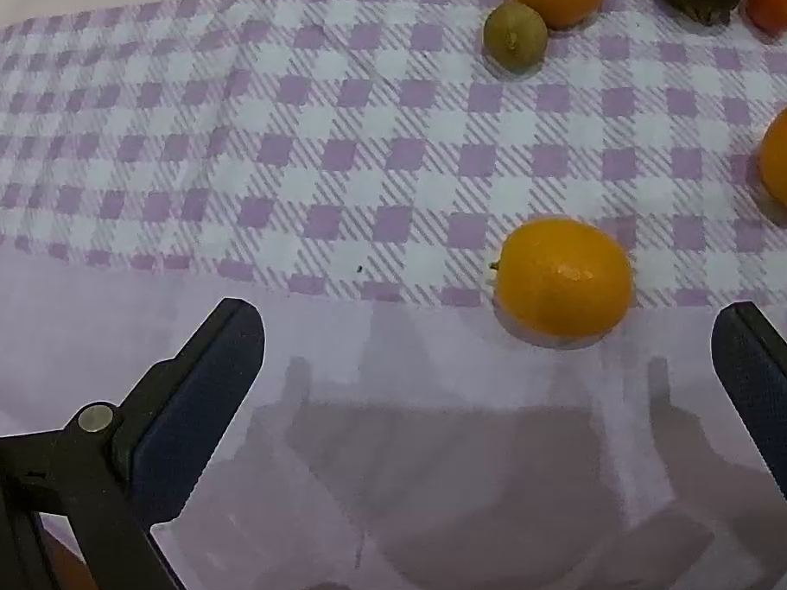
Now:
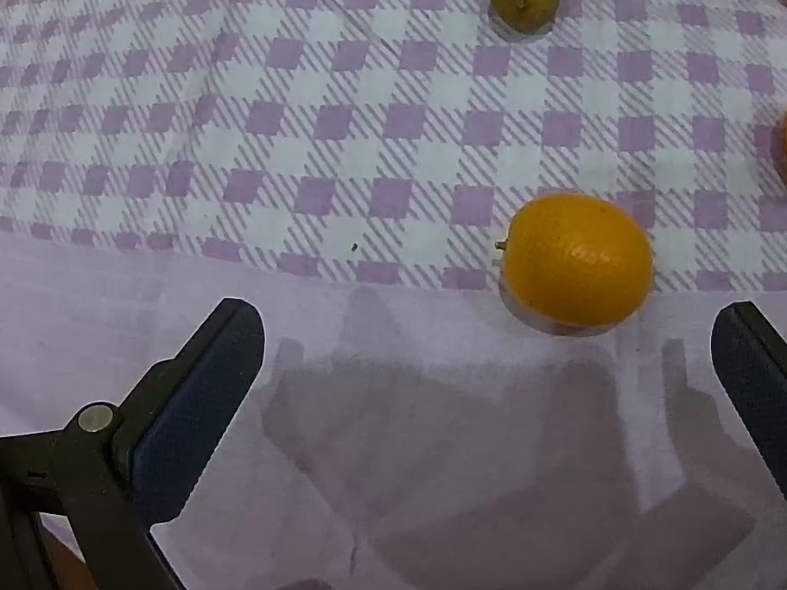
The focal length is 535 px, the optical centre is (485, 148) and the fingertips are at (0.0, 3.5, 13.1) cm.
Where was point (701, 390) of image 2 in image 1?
[678, 404]
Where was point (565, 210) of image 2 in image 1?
[552, 232]
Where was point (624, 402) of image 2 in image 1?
[609, 409]
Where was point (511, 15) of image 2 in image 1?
[503, 56]
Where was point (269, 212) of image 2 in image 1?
[280, 236]
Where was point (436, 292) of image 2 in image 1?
[435, 309]
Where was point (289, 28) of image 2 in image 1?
[297, 66]
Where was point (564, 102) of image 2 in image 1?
[552, 135]
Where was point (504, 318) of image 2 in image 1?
[498, 333]
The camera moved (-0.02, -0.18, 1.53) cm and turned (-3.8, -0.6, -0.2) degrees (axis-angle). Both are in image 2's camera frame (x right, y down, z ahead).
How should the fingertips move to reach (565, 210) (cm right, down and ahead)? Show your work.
Match in image 1: (552, 232)
Lens distortion: too large to triangulate
Estimated depth ~ 13.4 cm
Right of the camera = (x - centre x) * depth / focal length = (565 - 485) * 13.4 / 535 = 2.0 cm
Down from the camera = (y - centre y) * depth / focal length = (210 - 148) * 13.4 / 535 = 1.6 cm
Offset = (right, down, depth) - fingertips = (2.0, 1.6, 13.4) - (0.0, 3.5, 13.1) = (2.0, -1.9, 0.3) cm
Is that point where the fingertips would close? maybe
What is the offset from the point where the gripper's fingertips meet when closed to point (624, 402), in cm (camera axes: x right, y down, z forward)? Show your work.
Match in image 1: (609, 409)
Lens distortion: too large to triangulate
Estimated depth ~ 13.7 cm
Right of the camera ~ 4.0 cm
Down from the camera ~ 7.3 cm
Offset = (right, down, depth) - fingertips = (4.0, 7.3, 13.7) - (0.0, 3.5, 13.1) = (4.0, 3.8, 0.6) cm
Is that point where the fingertips would close? no
